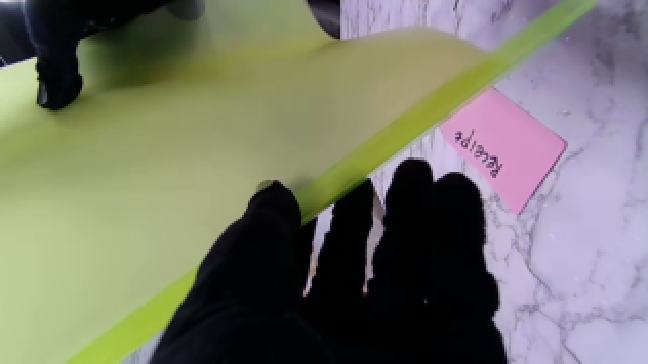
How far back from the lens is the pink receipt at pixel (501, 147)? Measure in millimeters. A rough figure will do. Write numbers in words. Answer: two hundred forty-eight millimetres
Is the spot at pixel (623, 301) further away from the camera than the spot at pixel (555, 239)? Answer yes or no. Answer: no
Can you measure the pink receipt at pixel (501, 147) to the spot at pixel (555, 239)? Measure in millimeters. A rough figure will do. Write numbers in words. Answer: eighty-eight millimetres
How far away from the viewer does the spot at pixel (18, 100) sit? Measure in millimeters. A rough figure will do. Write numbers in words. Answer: one hundred eighty millimetres
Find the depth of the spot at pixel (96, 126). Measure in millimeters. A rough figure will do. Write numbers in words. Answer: one hundred seventy-one millimetres
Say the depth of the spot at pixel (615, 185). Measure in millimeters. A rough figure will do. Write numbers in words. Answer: one hundred sixty-two millimetres
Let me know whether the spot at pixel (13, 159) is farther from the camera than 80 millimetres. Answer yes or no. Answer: yes
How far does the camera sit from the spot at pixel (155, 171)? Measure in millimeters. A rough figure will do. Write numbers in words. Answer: one hundred fifty millimetres
